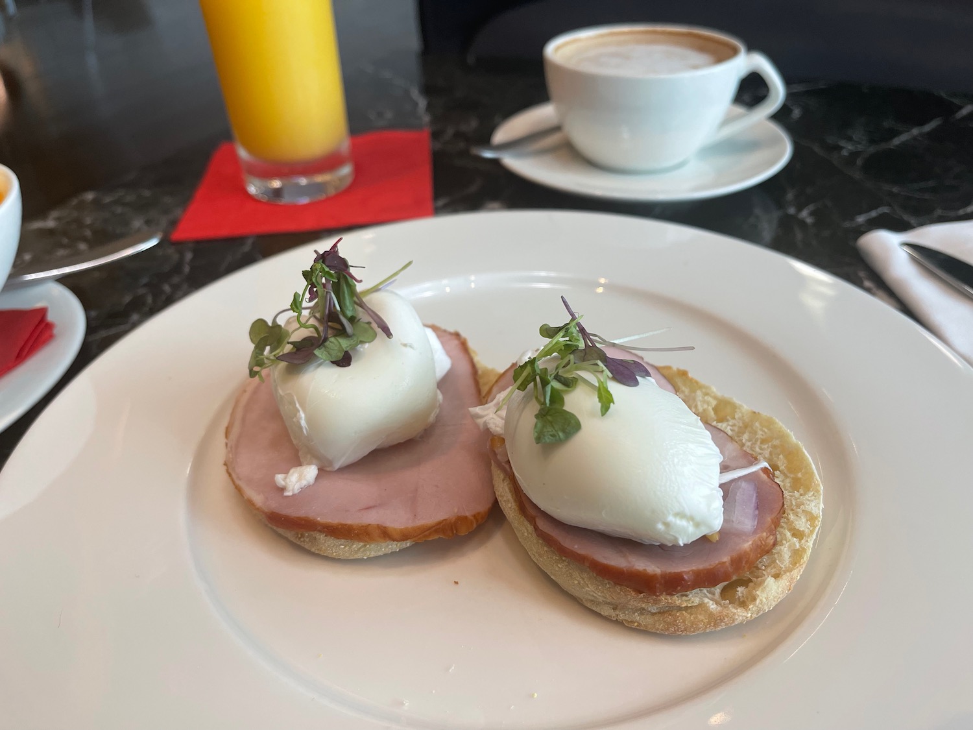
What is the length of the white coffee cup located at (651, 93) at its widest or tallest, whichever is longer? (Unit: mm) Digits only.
117

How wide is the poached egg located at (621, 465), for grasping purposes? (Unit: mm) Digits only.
44

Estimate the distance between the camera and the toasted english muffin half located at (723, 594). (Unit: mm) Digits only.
238

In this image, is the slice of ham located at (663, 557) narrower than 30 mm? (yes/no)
no

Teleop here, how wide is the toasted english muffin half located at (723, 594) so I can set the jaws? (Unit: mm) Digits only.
80

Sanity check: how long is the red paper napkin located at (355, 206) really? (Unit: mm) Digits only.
133

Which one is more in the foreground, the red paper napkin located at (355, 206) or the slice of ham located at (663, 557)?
slice of ham

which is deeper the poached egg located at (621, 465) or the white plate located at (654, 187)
white plate

